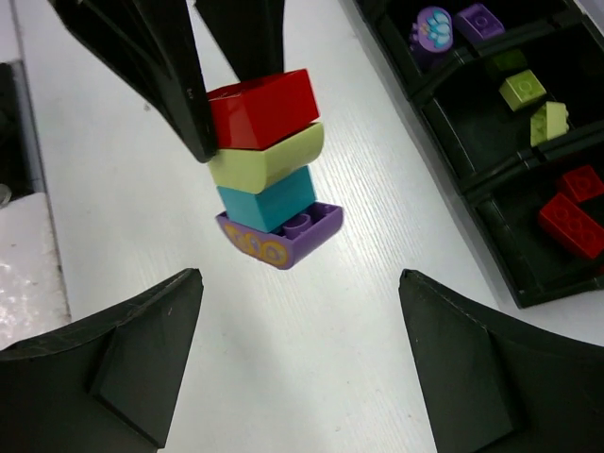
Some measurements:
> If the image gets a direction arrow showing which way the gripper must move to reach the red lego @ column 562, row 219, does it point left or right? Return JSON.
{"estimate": "right"}
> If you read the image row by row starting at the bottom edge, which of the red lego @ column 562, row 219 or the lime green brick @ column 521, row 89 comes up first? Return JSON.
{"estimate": "the red lego"}
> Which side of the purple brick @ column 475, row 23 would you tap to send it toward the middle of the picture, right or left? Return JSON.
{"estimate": "right"}
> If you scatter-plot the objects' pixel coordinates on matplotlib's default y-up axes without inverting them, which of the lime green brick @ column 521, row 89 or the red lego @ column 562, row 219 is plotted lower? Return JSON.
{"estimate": "the lime green brick"}
